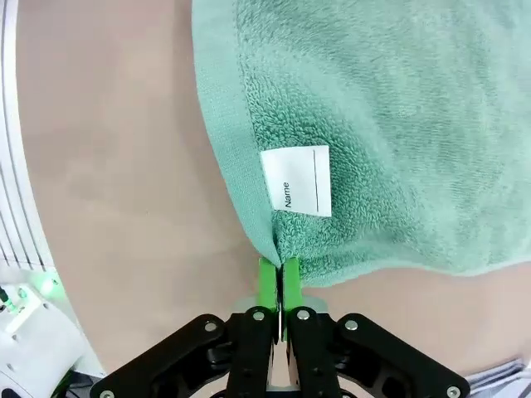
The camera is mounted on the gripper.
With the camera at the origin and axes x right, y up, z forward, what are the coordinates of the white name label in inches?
(0.5, 0.4, 5.3)
